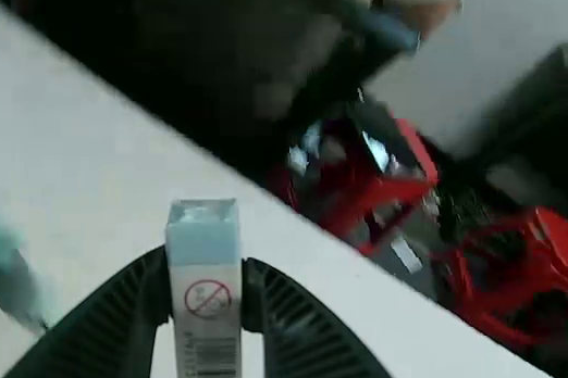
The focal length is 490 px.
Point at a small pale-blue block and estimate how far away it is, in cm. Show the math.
Pixel: (204, 302)
Opposite edges: (173, 322), (240, 318)
Size in pixels = √((240 - 173)² + (322 - 318)²) = 67 px
True size ≈ 1.8 cm
Depth = focal length · true size / size in pixels = 490 · 1.8 / 67 = 13.2 cm
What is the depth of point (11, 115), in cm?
43.4
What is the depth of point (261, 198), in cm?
53.5
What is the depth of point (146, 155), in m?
0.487
